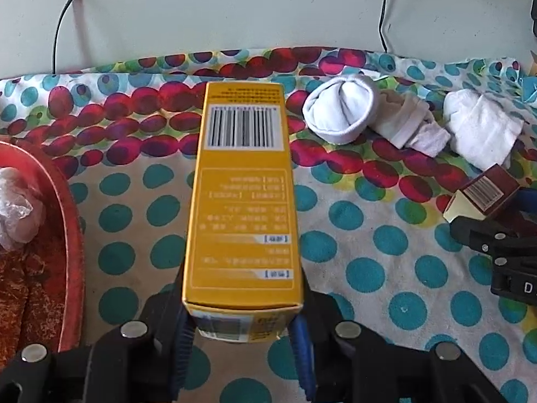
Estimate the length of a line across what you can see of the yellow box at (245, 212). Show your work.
True size ≈ 3.0 cm
Edge pixels: (190, 212), (296, 212)
Size in pixels = 296 - 190 = 106 px
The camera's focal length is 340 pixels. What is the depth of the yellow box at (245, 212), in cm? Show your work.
Depth = focal length × true size / size in pixels = 340 × 3.0 / 106 = 9.6 cm
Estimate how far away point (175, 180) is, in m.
0.24
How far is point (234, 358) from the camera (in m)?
0.15
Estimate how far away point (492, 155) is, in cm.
21.5
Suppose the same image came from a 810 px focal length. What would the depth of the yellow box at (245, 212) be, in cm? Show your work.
Depth = focal length × true size / size in pixels = 810 × 3.0 / 106 = 22.9 cm
